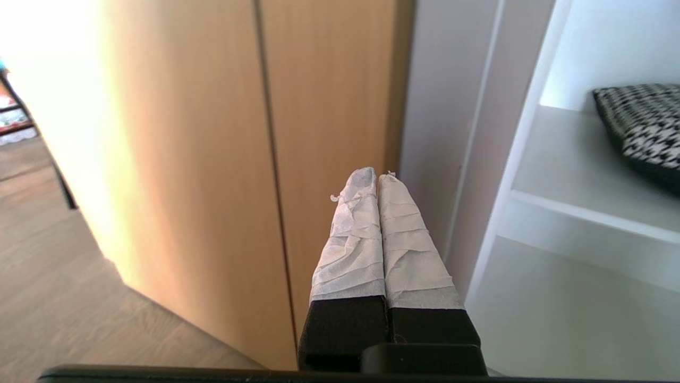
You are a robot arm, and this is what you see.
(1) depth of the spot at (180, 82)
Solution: 0.464 m.
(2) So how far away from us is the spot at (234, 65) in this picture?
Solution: 0.406 m.
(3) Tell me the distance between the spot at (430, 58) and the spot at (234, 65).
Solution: 0.231 m.
